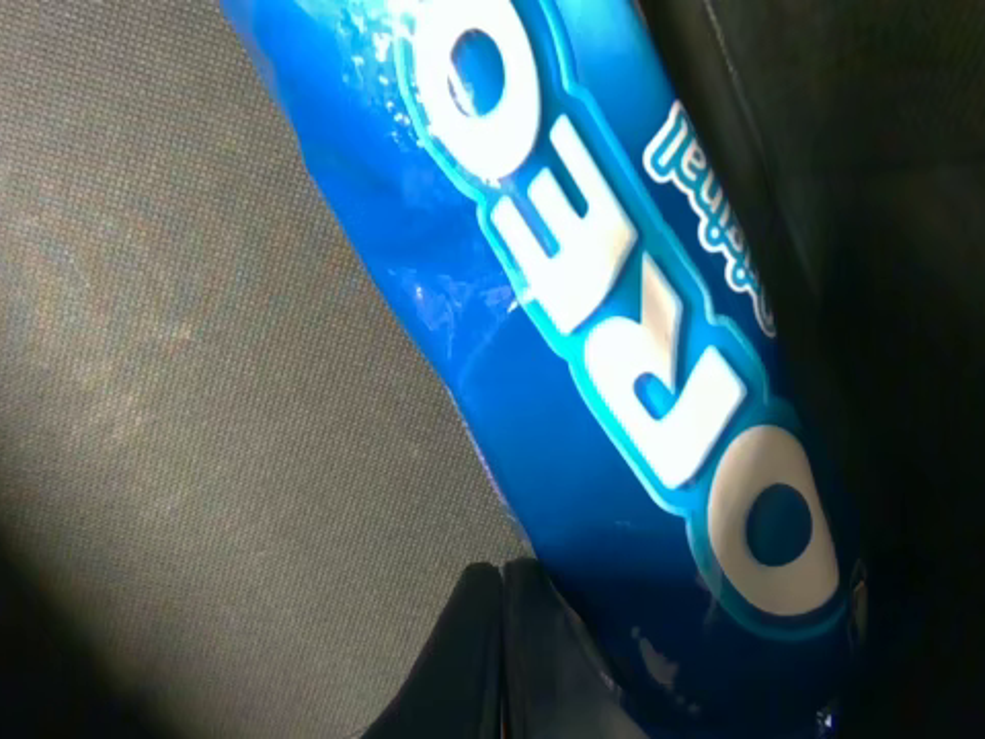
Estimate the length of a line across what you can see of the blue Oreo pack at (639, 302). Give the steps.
True size ≈ 3.9 cm
Opposite edges: (456, 399), (745, 247)
Size in the image = √((745 - 456)² + (399 - 247)²) = 327 px
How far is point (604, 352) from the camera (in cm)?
7.5
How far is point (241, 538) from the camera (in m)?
0.12
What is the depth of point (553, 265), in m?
0.07
